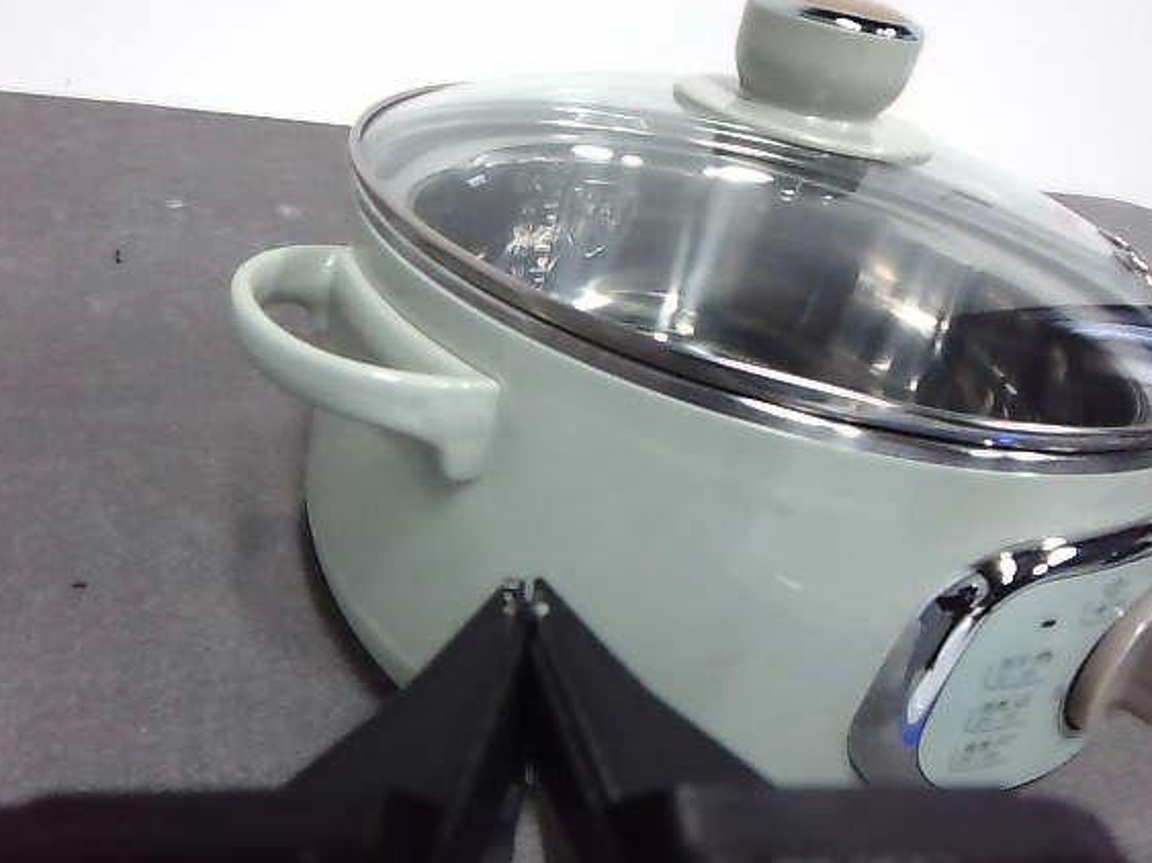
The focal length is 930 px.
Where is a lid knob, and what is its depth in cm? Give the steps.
Pixel: (821, 52)
Edges: (740, 35), (910, 73)
Size in the image = sqrt((910 - 740)**2 + (73 - 35)**2) = 174 px
Actual size ~ 4.4 cm
Depth = focal length * actual size / size in the image = 930 * 4.4 / 174 = 23.5 cm
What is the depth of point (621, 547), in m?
0.198
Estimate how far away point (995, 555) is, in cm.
19.1
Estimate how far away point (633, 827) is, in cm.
6.5
